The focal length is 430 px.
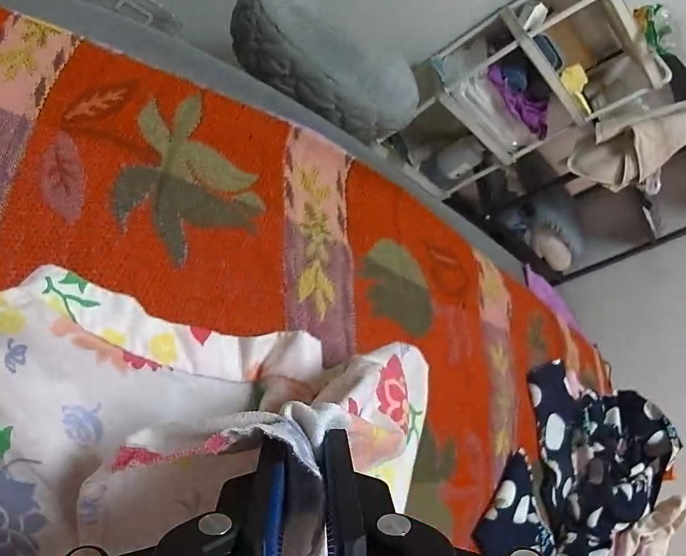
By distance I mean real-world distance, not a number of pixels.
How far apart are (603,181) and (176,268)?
0.993 meters

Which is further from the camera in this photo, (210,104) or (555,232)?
(555,232)

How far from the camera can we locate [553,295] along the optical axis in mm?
644

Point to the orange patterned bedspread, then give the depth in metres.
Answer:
[148, 184], 0.250 metres

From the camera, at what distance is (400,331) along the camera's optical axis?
1.181 feet

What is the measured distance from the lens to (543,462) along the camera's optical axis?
1.441 ft

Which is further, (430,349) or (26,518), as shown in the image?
(430,349)

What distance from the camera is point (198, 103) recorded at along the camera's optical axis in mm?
297

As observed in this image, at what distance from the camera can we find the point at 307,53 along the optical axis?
55.1cm

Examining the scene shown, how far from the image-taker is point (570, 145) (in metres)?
0.951

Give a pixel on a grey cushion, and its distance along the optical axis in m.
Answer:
(315,59), 0.557 m

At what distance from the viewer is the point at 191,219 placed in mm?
263

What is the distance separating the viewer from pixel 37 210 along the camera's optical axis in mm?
196

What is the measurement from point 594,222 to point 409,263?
1396 millimetres

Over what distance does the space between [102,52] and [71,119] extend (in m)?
0.074

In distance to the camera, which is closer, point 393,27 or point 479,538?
point 479,538

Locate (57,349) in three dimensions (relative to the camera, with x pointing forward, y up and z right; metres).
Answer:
(0.157, -0.028, -0.126)

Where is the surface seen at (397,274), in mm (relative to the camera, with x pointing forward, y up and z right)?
(380, 3, 48)

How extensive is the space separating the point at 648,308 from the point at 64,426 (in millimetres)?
1521
